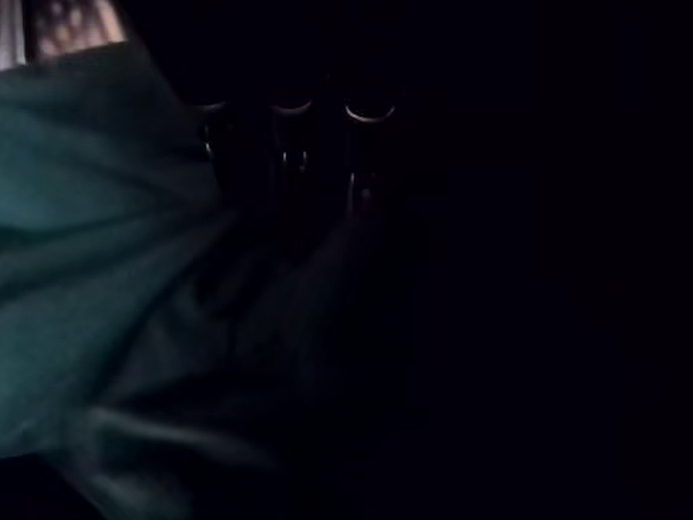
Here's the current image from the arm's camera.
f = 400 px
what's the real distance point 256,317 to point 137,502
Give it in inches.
About 1.8 inches.

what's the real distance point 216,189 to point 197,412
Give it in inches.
About 2.1 inches.

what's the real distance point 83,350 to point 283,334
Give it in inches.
About 1.9 inches.

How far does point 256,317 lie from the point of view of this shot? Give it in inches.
About 3.8 inches.

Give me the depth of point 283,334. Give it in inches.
About 3.6 inches.

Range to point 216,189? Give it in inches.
About 4.0 inches.

